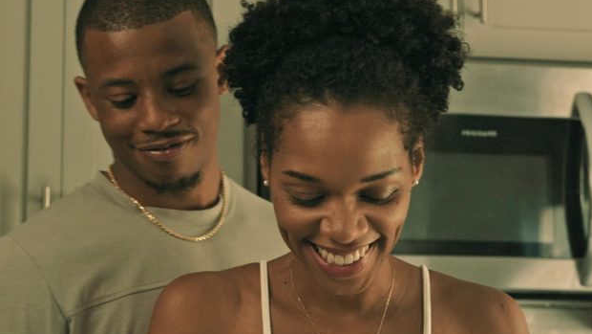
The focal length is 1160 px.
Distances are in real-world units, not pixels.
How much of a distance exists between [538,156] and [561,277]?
0.24 metres

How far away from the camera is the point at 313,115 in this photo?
1151 mm

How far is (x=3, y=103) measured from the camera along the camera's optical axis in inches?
86.8

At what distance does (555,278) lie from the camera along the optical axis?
91.0 inches

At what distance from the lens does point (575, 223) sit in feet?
7.61

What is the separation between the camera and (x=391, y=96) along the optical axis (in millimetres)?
1176

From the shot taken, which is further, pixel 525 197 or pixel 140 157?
pixel 525 197

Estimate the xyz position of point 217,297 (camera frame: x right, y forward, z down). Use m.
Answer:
(-0.08, 1.23, 0.14)

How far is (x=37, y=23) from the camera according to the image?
2.23 m

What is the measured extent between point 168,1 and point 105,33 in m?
0.08

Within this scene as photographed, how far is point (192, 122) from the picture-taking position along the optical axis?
1354 mm

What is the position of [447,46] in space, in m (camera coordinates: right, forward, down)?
(0.16, 1.24, -0.13)

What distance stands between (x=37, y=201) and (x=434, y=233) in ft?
2.53

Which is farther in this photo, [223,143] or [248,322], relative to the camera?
[223,143]

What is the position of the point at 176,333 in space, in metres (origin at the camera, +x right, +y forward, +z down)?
(-0.12, 1.19, 0.17)

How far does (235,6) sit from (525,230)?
73 cm

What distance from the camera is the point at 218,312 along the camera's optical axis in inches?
48.2

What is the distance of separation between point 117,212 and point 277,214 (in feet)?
0.99

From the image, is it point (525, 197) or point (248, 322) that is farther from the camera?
point (525, 197)

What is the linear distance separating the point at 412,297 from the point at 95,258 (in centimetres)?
37

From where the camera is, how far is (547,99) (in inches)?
92.4
